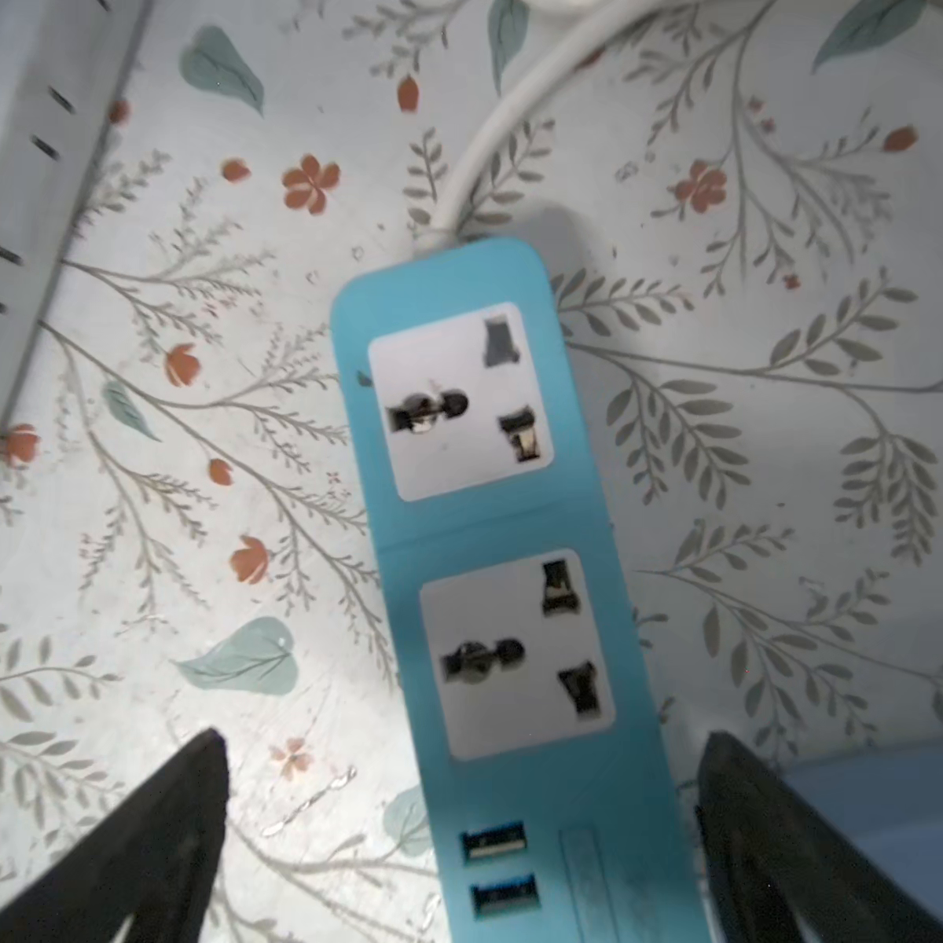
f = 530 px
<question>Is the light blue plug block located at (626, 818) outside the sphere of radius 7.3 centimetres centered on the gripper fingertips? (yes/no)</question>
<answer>no</answer>
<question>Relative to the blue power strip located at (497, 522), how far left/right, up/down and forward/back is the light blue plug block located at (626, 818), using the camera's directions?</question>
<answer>2.5 centimetres right, 5.3 centimetres down and 0.7 centimetres back</answer>
